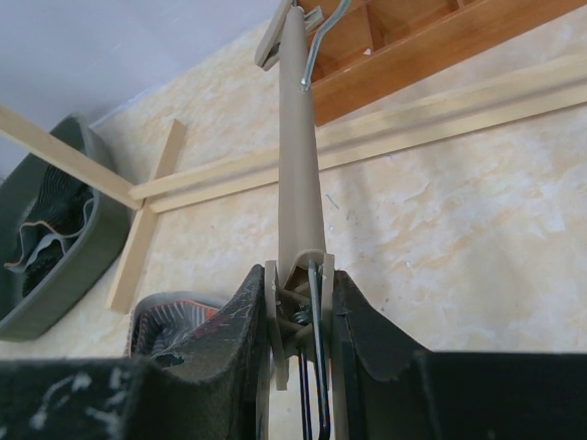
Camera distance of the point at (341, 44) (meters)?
0.477 m
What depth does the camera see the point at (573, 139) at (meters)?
0.299 m
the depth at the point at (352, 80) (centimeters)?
41.2 cm
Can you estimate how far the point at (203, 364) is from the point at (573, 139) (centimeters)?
32.3 cm
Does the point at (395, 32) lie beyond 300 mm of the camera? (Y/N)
Y
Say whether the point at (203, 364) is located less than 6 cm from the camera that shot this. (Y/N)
N
